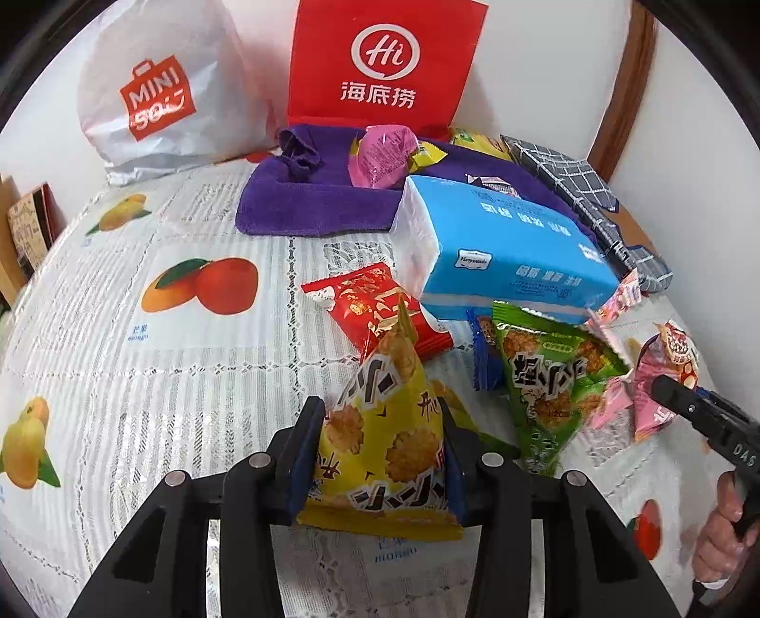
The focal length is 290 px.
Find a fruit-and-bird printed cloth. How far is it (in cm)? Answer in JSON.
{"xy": [165, 340], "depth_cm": 13.3}
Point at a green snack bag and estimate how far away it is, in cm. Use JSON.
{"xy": [558, 368], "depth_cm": 10.6}
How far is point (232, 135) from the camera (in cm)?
26.7
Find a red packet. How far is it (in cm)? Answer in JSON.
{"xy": [360, 299], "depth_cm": 14.7}
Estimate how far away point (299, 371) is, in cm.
13.9
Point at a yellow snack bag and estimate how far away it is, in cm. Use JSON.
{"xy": [378, 468], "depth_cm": 7.9}
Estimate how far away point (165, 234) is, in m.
0.186
